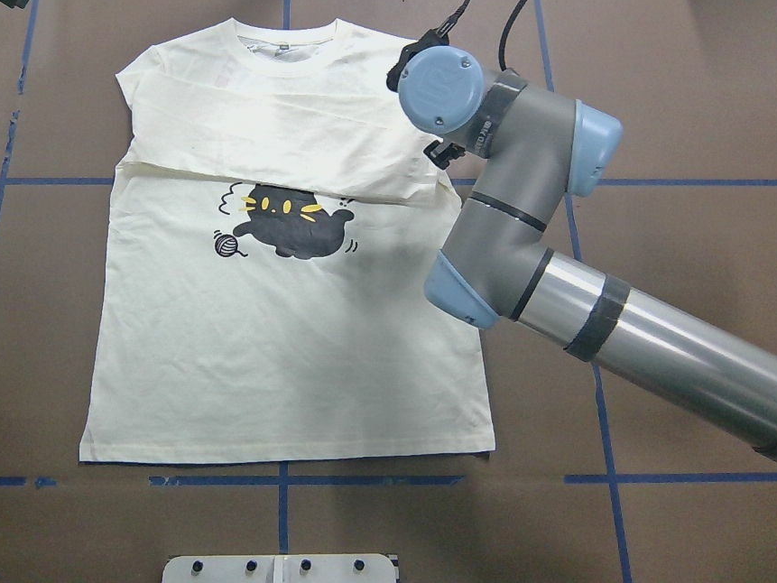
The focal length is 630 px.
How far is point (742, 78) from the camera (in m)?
0.97
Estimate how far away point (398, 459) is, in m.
0.77
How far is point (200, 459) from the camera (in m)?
0.76
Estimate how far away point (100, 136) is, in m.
0.93
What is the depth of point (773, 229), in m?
0.89
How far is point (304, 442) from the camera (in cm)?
76.7
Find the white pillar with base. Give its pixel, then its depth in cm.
(281, 568), 69.9 cm
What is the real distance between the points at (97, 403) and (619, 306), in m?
0.59
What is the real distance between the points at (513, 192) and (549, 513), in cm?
42.2
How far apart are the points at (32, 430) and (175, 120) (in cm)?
46.3
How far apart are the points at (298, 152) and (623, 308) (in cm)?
50.7
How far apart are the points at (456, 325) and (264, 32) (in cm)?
53.4
